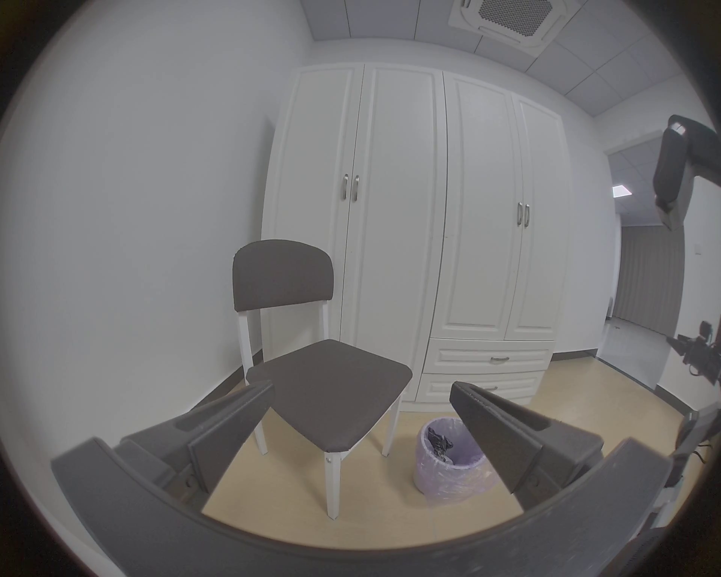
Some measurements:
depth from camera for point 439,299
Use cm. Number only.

80.0

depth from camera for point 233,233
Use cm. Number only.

86.9

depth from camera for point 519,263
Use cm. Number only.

74.5

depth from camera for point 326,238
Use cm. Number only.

79.1

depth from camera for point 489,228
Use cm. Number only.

73.3

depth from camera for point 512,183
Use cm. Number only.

68.5

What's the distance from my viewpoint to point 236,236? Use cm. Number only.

89.3

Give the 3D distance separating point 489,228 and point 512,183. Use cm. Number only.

26.8

